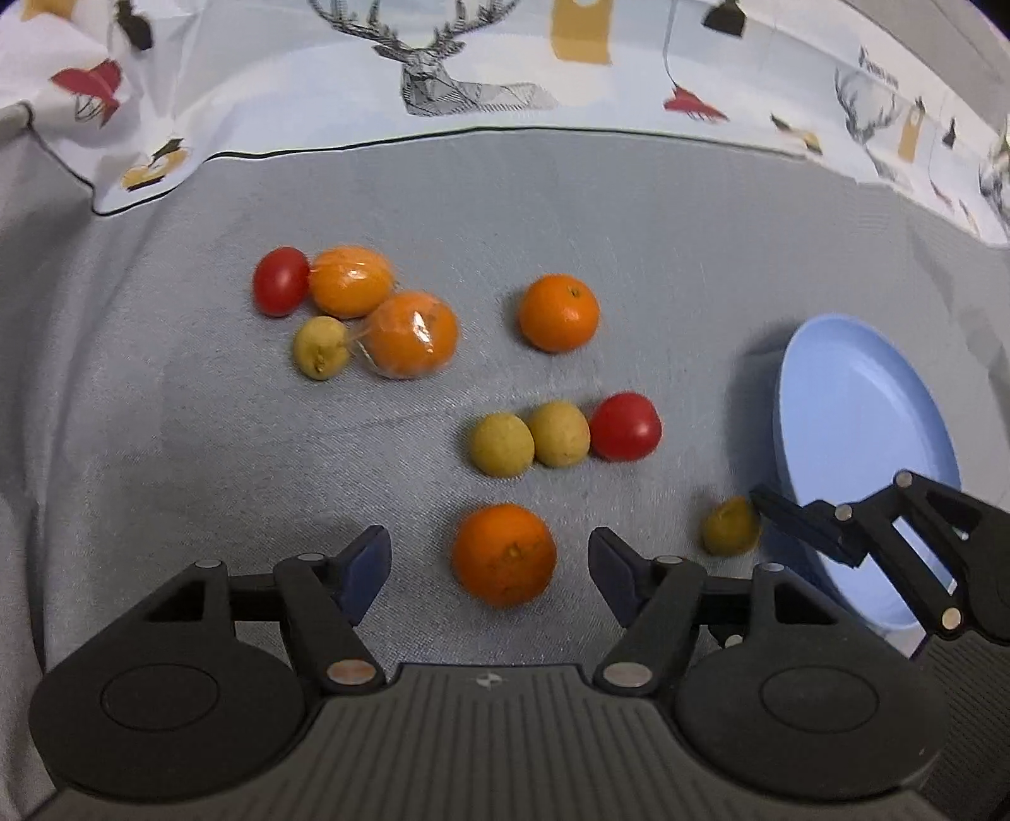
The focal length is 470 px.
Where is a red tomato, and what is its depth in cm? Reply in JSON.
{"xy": [625, 429], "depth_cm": 19.7}
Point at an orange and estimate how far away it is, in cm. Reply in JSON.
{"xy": [503, 551], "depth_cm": 16.1}
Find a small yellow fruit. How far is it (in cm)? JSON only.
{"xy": [559, 429], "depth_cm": 19.3}
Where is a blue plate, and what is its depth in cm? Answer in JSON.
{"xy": [857, 417], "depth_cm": 24.0}
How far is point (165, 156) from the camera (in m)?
0.26
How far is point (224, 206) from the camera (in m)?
0.23
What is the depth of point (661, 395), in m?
0.23
